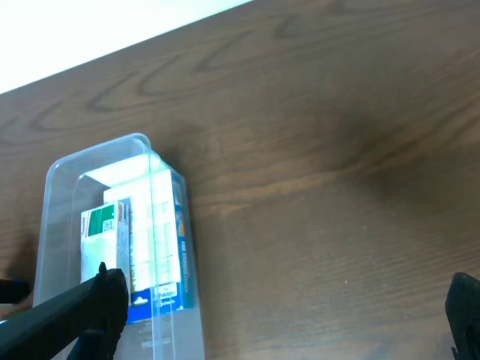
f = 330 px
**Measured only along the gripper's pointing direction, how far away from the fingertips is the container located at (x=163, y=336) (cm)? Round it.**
16 centimeters

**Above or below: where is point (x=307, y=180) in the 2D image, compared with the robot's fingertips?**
above

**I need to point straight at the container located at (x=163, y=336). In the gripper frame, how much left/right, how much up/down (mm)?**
127 millimeters to the left, 214 millimeters down

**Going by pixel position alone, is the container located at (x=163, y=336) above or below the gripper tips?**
below

